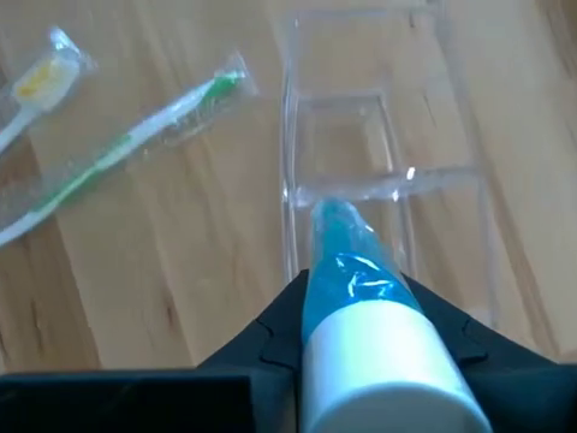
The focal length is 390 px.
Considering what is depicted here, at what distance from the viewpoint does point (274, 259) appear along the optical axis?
202 mm

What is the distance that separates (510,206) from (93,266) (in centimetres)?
22.0

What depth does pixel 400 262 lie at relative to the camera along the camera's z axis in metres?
0.201

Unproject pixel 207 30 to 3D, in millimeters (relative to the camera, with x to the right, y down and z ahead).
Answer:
(-42, -96, 204)

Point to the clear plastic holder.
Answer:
[376,156]

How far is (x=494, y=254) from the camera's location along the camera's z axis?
200 mm

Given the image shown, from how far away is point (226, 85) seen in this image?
0.668 feet

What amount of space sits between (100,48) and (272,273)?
14.4 cm

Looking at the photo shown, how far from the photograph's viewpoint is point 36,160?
0.201 meters

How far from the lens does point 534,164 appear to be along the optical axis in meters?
0.201

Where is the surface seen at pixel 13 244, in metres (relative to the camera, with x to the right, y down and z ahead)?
(-0.136, 0.014, 0.203)

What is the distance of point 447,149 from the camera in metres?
0.202

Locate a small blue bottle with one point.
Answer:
(345, 283)

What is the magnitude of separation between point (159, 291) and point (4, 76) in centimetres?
13.2

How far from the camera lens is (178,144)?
0.203 meters

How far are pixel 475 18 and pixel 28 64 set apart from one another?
0.235 meters
